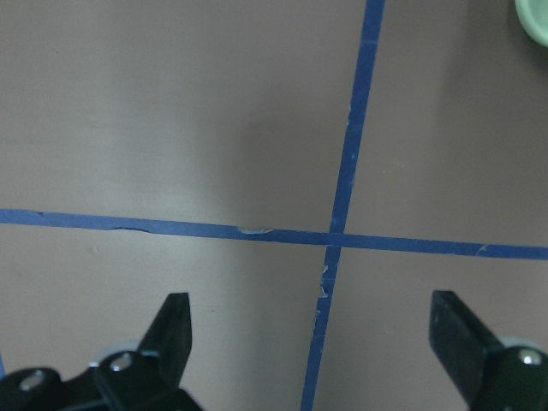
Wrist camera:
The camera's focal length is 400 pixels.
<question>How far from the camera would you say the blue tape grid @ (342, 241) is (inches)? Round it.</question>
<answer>That's 10in.</answer>
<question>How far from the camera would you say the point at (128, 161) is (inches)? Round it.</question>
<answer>That's 9in.</answer>
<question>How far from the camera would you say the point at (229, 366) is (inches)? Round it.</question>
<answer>That's 12in.</answer>
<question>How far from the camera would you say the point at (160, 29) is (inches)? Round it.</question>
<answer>That's 8in.</answer>
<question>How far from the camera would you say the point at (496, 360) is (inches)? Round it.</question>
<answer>That's 4in.</answer>
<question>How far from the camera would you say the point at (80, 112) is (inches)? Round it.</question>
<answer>That's 9in.</answer>
